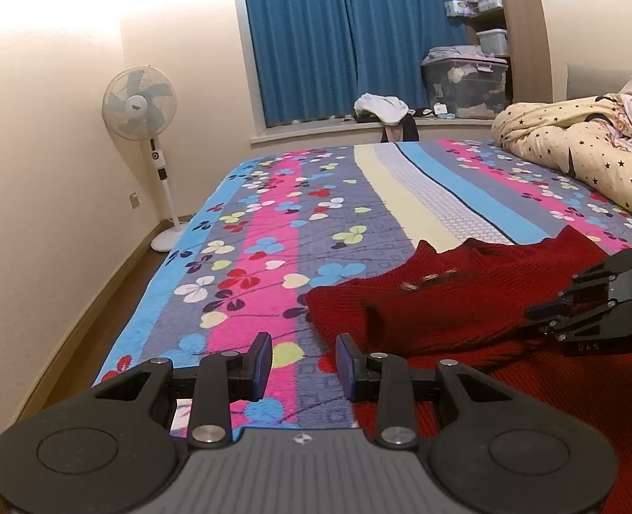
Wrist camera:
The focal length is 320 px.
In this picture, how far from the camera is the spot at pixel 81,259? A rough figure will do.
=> 121 cm
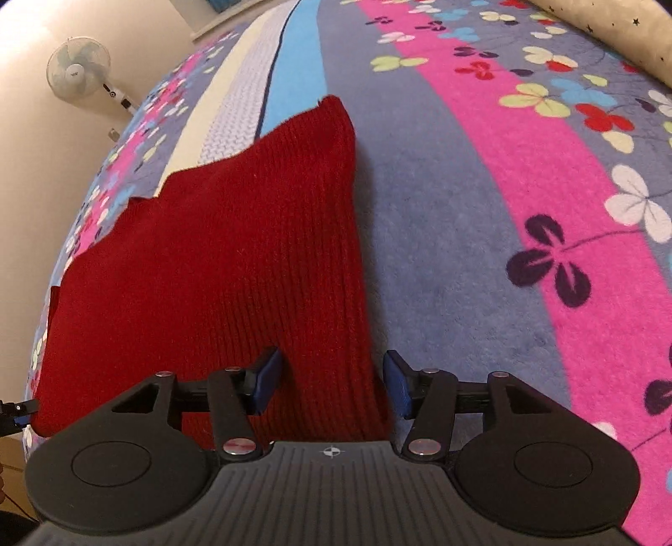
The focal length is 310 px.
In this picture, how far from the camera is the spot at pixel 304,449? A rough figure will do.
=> 6 cm
